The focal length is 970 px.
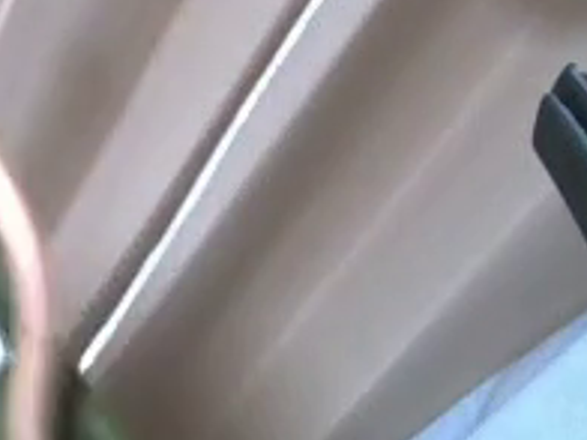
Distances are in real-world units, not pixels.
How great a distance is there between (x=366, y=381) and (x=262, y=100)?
20.8 centimetres

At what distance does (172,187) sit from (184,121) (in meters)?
0.060

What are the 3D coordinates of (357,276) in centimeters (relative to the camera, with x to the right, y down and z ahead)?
(4.2, 3.8, 68.6)

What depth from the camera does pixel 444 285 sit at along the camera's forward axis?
643 millimetres

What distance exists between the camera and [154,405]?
86.3 centimetres

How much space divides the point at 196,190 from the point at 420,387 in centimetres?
21.9

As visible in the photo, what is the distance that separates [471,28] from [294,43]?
123 mm

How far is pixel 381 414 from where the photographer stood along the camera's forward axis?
0.698 m

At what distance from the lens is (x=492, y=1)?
1.889 feet

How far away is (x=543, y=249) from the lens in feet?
2.001

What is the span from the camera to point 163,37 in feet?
2.301

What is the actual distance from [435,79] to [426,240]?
0.104 meters

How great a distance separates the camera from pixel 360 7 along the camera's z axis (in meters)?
0.620

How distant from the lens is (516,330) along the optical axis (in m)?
0.623

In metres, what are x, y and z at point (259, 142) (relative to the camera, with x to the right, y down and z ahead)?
(-0.026, -0.056, 0.702)

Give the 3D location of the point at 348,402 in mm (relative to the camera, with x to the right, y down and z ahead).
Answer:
(36, 128, 714)

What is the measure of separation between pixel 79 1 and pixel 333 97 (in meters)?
0.229

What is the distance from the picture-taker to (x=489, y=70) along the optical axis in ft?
1.952
